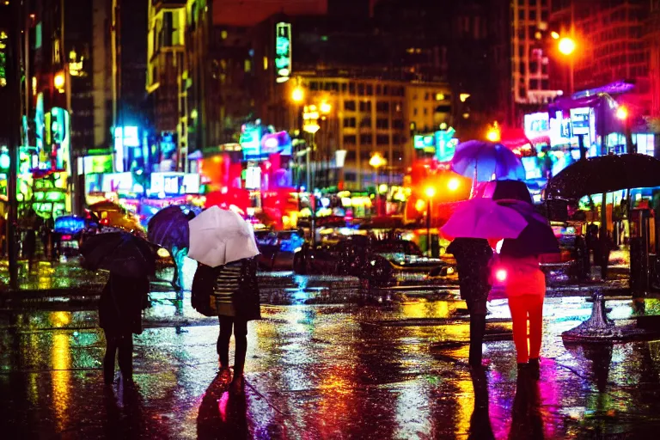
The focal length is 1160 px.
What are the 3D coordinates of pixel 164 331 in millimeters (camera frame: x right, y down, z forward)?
(-2344, 1577, 16375)

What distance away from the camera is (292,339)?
15.1 metres

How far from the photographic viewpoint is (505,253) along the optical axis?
38.5 feet

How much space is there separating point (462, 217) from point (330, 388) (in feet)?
7.81

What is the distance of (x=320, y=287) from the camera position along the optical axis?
27031 mm

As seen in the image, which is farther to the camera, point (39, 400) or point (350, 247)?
point (350, 247)

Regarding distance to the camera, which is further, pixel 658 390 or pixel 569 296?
pixel 569 296

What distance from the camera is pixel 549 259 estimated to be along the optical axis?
3259 centimetres

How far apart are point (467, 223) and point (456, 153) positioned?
502cm

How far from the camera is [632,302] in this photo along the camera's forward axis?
21281 millimetres

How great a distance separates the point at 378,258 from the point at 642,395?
706 inches

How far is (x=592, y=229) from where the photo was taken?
41031mm

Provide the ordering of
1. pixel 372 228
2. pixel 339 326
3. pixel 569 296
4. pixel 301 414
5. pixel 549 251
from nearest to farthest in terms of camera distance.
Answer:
pixel 301 414, pixel 549 251, pixel 339 326, pixel 569 296, pixel 372 228

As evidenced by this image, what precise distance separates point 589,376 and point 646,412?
2000 millimetres

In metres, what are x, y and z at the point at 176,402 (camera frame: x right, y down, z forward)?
(-1.32, 1.57, 9.92)

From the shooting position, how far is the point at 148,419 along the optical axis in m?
9.09

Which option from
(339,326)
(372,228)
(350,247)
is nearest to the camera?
(339,326)

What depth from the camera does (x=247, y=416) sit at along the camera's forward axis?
9195 mm

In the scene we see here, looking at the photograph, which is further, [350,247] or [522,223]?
[350,247]

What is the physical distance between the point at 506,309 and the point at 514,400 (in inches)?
397

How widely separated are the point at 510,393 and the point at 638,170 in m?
5.51

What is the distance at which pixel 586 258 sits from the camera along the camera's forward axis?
99.1 feet

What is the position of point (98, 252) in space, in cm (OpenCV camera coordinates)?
(-221, 31, 1103)
